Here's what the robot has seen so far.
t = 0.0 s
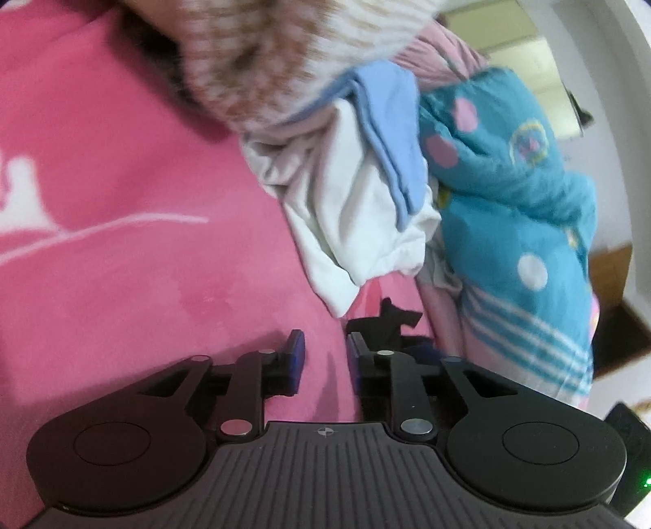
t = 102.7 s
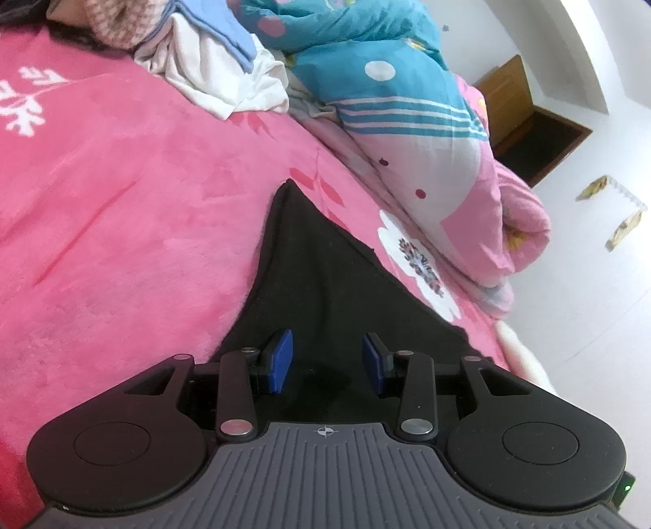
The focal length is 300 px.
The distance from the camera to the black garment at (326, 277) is 21.3 centimetres.
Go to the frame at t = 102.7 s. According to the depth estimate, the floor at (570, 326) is 124.4 centimetres from the camera.
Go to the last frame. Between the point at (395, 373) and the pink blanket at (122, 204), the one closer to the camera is the point at (395, 373).
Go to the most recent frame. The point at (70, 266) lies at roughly 8.3 centimetres from the camera.
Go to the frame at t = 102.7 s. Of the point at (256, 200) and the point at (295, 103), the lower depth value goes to the point at (256, 200).
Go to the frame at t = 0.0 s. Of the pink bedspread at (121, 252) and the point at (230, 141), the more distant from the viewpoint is the point at (230, 141).
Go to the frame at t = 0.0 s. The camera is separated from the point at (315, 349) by 17.8 centimetres.
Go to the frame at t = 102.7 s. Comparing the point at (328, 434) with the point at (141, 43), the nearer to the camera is the point at (328, 434).
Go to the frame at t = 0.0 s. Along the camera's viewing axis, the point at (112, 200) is 8.5 centimetres out.
